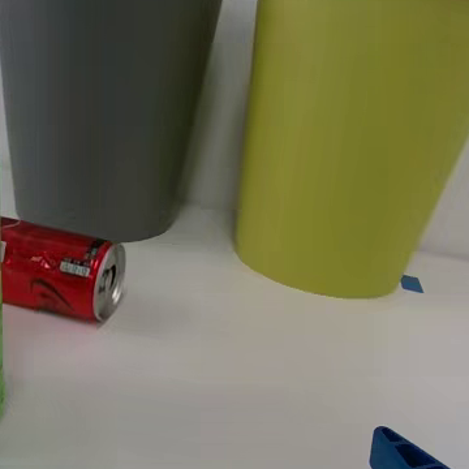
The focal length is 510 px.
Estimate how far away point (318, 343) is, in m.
0.353
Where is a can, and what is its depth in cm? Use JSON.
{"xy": [34, 267], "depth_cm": 31.8}
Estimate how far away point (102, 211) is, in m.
0.448
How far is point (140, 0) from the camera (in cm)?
35.7
